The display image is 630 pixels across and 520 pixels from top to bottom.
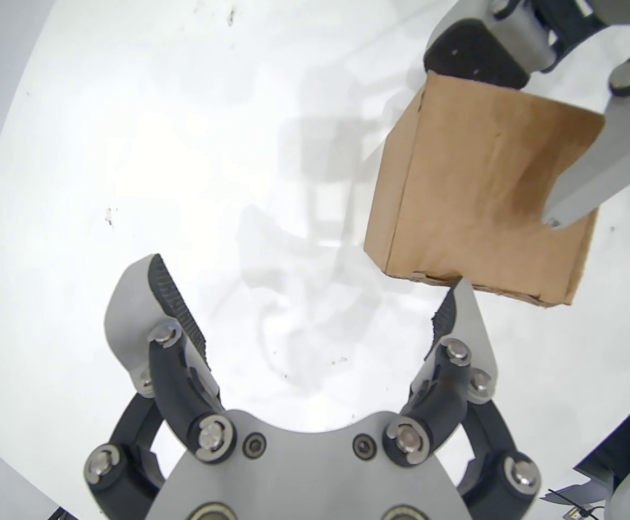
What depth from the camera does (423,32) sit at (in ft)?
0.539

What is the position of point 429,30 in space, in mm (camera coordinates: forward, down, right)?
(164, -150, 75)

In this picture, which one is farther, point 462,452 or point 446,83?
point 462,452

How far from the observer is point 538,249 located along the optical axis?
107 millimetres

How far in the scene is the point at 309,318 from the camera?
0.203m

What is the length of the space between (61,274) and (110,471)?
0.238 m

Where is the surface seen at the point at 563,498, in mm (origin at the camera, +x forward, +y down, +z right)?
(548, 588, 617)

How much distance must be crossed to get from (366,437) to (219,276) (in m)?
0.171

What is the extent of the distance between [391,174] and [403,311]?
10.6 centimetres

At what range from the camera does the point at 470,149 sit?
0.339ft

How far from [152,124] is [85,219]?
99 millimetres

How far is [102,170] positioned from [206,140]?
0.092 metres

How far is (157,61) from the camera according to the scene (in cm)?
18.0

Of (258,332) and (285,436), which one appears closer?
(285,436)

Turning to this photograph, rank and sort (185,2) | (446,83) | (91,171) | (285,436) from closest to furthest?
(285,436) → (446,83) → (185,2) → (91,171)

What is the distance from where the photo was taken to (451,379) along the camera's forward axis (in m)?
0.074

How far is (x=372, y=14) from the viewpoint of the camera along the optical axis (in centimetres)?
16.5

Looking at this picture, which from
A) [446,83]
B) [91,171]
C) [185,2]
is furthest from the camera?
[91,171]

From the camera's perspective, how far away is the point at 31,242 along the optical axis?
0.213 meters

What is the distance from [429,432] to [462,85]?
0.119m

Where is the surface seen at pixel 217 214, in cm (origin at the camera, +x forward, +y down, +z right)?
(19.5, -3.5, -7.4)

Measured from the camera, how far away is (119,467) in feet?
0.197

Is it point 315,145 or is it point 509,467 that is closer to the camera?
point 509,467
